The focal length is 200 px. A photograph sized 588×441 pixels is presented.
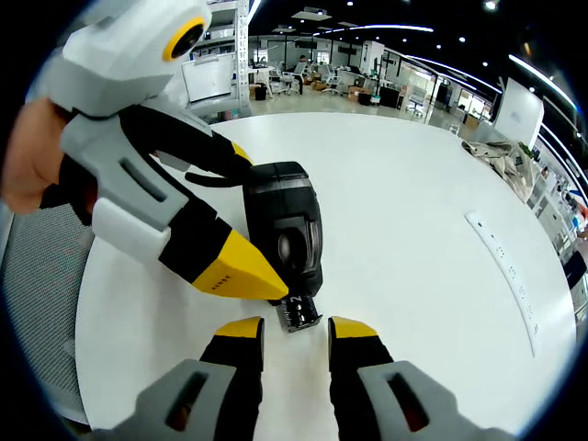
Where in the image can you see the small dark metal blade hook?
[300,313]

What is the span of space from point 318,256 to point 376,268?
83 mm

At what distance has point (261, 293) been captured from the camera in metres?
0.090

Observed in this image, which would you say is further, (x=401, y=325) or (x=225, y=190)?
(x=225, y=190)

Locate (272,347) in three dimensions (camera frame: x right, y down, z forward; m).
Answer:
(-0.018, 0.088, 0.122)

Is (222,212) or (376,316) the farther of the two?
(222,212)

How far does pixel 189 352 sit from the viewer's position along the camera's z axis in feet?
0.364

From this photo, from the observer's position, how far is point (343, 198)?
0.232 m

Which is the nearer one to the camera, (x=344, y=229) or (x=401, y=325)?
(x=401, y=325)

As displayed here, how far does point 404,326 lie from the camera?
13.1 cm

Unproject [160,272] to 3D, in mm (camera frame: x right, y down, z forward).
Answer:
(-136, 45, 154)

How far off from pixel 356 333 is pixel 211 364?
0.067 metres

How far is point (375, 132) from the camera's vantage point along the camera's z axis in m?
0.406

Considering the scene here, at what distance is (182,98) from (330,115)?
814 mm

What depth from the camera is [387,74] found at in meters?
3.501

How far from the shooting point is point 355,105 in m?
3.351

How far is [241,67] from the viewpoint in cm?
62.2

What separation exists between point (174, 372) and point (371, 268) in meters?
0.169
